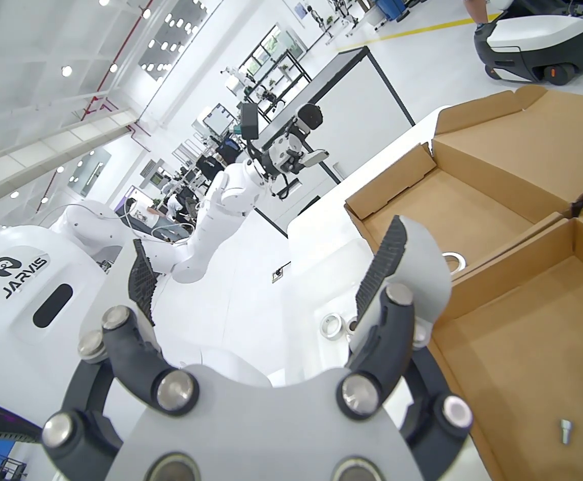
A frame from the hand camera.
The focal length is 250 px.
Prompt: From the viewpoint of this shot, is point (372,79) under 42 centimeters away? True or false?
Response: false

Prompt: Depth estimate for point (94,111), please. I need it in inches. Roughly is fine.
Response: 202 inches

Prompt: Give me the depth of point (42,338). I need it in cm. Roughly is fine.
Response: 27 centimeters

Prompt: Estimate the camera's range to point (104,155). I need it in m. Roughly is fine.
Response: 5.13 meters

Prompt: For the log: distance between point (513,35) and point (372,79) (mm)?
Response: 1100 millimeters

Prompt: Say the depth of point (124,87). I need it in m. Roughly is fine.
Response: 5.17 meters

